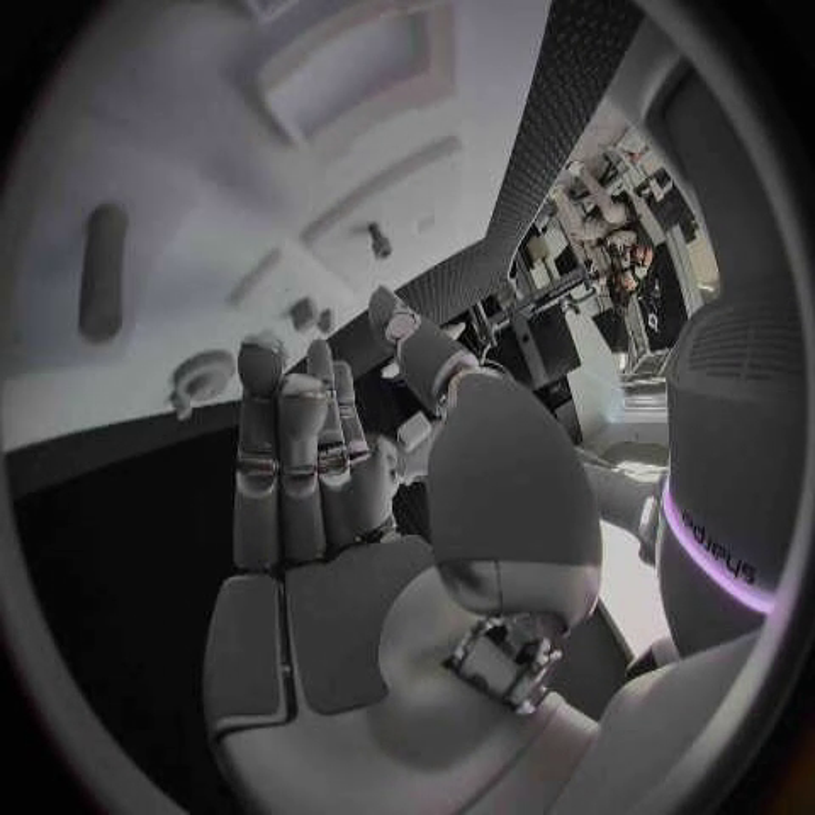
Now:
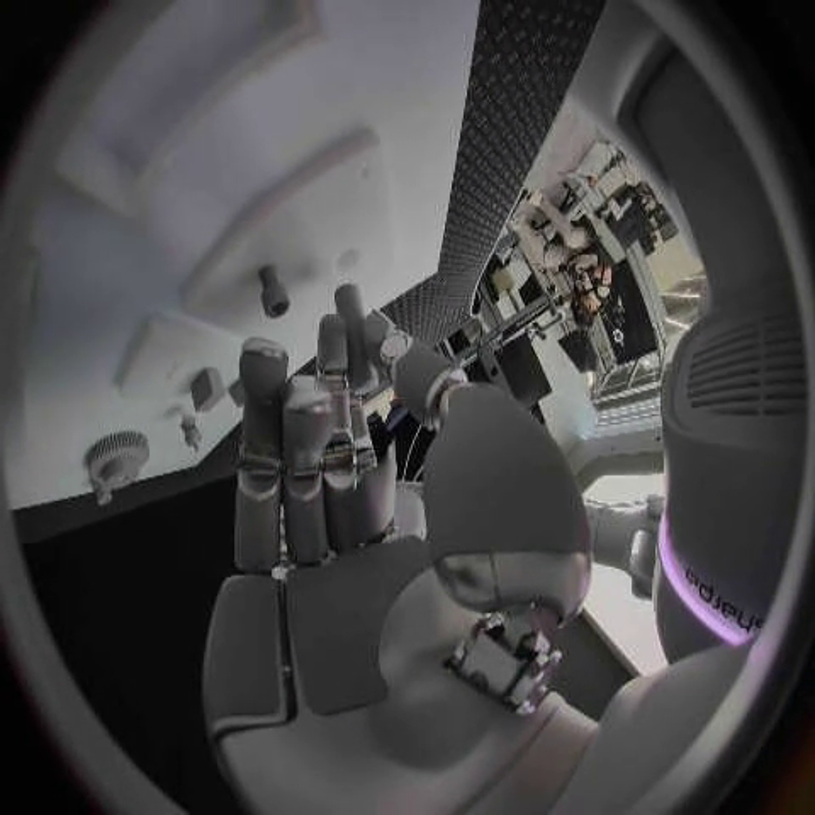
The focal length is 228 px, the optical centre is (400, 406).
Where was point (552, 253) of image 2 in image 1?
[590, 226]
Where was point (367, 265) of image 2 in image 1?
[438, 229]
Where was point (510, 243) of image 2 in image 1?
[548, 212]
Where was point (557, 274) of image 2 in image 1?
[595, 248]
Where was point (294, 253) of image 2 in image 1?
[393, 216]
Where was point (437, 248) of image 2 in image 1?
[487, 220]
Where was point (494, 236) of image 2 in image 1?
[534, 210]
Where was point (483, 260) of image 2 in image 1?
[522, 230]
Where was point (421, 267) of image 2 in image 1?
[473, 233]
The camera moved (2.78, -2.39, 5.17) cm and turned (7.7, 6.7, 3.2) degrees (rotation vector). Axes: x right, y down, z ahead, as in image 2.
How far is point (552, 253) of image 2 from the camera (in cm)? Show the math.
Same point in image 1: (590, 226)
Lens distortion: too large to triangulate
Depth by eye ≈ 189.8 cm
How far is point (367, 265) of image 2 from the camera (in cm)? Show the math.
Same point in image 1: (438, 229)
Lens distortion: too large to triangulate
Depth by eye ≈ 15.5 cm
